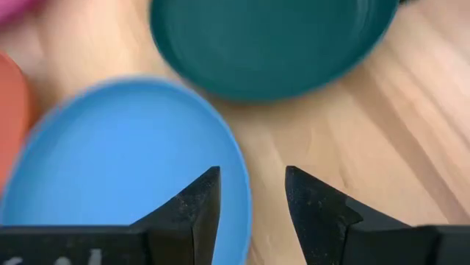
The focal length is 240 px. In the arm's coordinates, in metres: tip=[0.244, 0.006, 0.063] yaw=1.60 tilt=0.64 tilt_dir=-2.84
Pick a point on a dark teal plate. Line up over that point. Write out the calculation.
Dark teal plate: pixel (271, 44)
Going straight down, the gripper lands at: (268, 183)
Offset right in the image ≈ 0.008 m
Offset up in the image ≈ 0.118 m
Image right, in the arm's axes = (cos(yaw), sin(yaw)) = (cos(1.60), sin(1.60)) = (-0.029, 1.000)
Image up, in the arm's axes = (-sin(yaw), cos(yaw)) = (-1.000, -0.029)
Move = offset right · image right + offset up · image up = 0.008 · (-0.029, 1.000) + 0.118 · (-1.000, -0.029) = (-0.118, 0.005) m
Goal = tip + move = (0.244, 0.006) + (-0.118, 0.005) = (0.126, 0.011) m
Length of the move = √((-0.118)² + 0.005²) = 0.118 m
Lined up before moving (within 0.02 m)? 0.118 ≥ 0.02, so no
